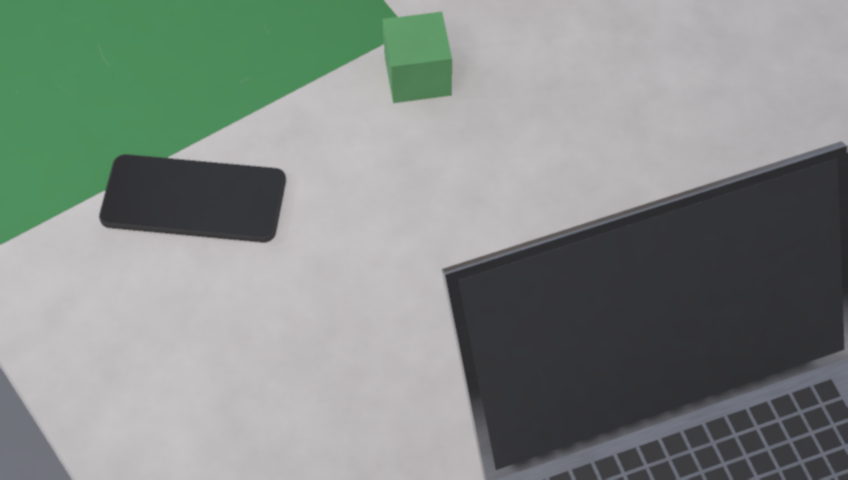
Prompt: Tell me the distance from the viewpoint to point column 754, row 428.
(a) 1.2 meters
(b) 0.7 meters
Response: (a)

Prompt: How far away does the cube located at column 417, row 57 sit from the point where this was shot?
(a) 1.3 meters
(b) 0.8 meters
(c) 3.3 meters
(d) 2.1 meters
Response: (a)

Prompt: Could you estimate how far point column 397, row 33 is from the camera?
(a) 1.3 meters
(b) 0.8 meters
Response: (a)

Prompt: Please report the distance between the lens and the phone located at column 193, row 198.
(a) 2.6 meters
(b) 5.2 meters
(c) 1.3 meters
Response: (c)

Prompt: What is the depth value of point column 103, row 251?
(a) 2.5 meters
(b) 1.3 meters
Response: (b)

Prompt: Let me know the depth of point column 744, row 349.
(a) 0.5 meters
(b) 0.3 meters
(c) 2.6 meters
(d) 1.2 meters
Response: (d)

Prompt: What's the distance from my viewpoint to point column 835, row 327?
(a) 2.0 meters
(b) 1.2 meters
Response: (b)

